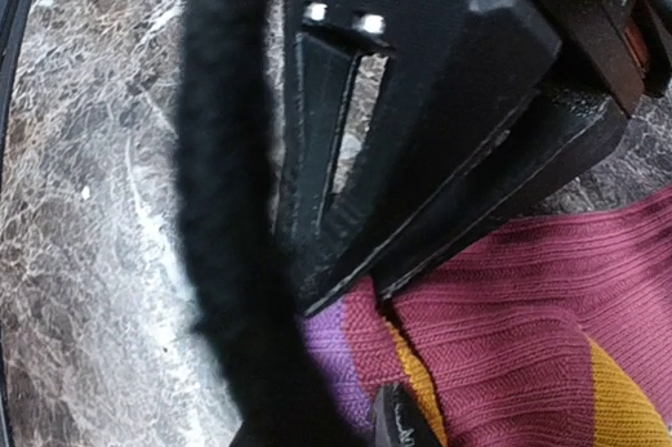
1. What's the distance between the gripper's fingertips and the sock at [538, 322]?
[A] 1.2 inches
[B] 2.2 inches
B
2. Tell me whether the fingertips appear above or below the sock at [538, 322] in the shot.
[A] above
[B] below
B
